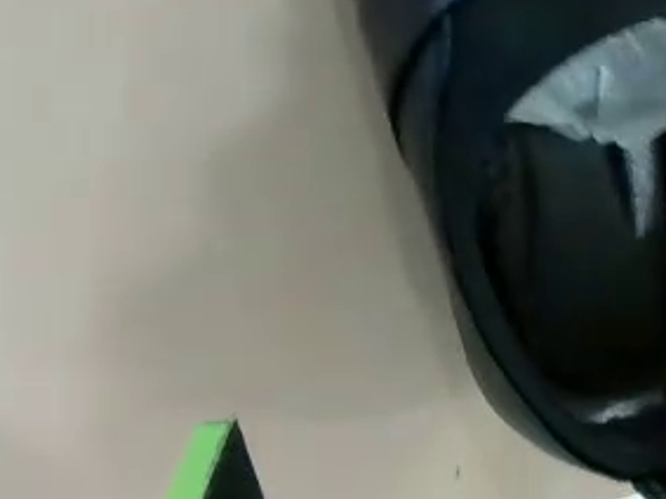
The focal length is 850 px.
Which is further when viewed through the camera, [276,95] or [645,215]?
[276,95]

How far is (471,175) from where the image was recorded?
0.489ft

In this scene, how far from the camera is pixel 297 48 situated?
0.739ft

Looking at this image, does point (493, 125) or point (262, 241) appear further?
point (262, 241)

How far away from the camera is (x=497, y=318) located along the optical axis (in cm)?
16.4

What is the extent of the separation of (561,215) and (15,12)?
152 millimetres

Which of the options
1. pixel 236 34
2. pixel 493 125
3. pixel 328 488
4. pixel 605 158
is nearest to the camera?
pixel 493 125

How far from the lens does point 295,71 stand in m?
0.228

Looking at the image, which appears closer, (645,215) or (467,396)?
(645,215)

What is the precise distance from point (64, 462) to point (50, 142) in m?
0.101

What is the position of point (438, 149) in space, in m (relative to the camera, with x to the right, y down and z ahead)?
(0.019, -0.018, 0.151)

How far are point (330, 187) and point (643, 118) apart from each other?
0.100 metres

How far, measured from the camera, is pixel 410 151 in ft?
0.534

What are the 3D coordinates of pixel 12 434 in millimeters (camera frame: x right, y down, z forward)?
(-102, 59, 254)

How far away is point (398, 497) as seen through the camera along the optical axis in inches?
10.75

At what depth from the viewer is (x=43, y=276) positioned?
0.785 ft

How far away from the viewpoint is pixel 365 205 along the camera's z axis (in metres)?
0.241

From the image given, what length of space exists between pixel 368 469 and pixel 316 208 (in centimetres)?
8.8

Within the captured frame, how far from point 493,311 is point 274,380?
0.108m

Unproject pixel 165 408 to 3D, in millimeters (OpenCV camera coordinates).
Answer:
(-51, 48, 255)

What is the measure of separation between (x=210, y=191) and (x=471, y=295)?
98mm

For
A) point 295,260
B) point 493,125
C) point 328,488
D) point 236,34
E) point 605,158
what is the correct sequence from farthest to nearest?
1. point 328,488
2. point 295,260
3. point 236,34
4. point 605,158
5. point 493,125

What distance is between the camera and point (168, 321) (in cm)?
24.7
